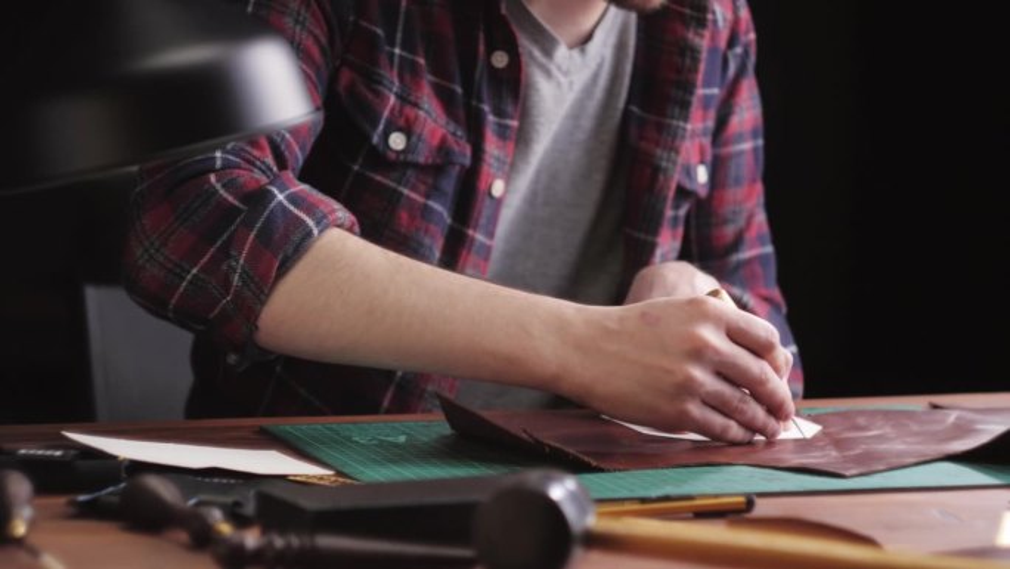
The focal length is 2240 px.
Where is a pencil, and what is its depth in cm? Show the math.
Position in the image: (678, 506)
Opposite edges: (597, 509), (753, 503)
Apparent span = √((753 - 597)² + (509 - 503)²) = 156 px
Real span ≈ 10.6 cm
Depth = focal length × real span / apparent span = 2240 × 10.6 / 156 = 152.2 cm
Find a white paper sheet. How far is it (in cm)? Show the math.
Position in the image: (200, 455)
Opposite edges: (64, 435), (330, 470)
Apparent span = √((330 - 64)² + (470 - 435)²) = 268 px
Real span ≈ 19.8 cm
Depth = focal length × real span / apparent span = 2240 × 19.8 / 268 = 165.5 cm
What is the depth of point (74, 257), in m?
2.235
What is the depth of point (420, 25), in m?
2.223
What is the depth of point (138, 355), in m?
2.258
